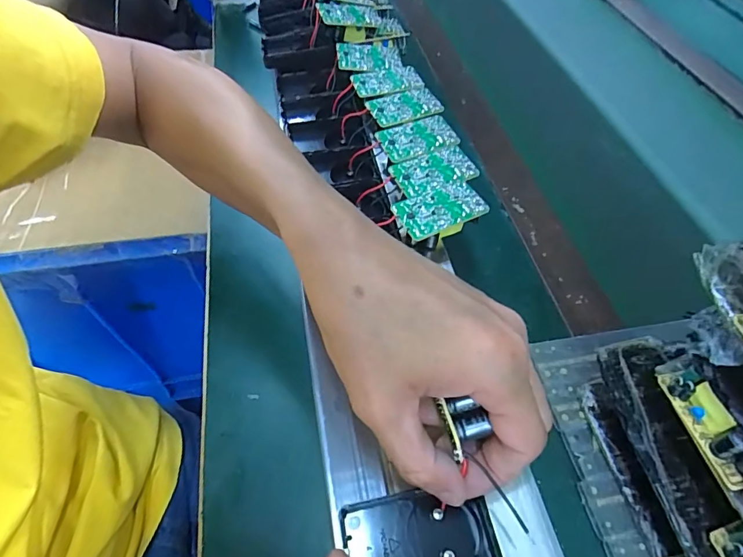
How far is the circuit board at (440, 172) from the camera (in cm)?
34.0
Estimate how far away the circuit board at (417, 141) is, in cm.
36.1
